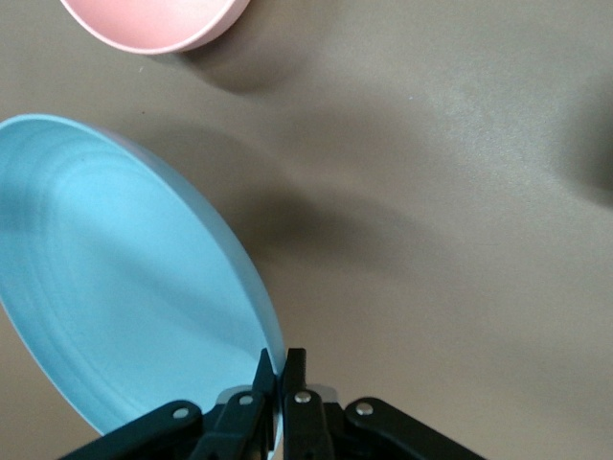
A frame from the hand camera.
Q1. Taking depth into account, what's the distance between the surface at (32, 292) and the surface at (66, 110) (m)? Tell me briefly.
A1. Best guess: 0.174 m.

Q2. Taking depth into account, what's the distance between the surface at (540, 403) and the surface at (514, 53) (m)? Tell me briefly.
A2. Best guess: 0.239 m.

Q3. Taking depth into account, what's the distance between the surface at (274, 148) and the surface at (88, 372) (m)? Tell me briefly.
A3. Best guess: 0.178 m.

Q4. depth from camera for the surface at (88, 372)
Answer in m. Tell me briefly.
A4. Somewhere near 0.202 m.

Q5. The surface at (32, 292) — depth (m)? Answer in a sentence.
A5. That's 0.193 m.

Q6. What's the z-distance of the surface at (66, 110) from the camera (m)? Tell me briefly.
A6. 0.297 m.

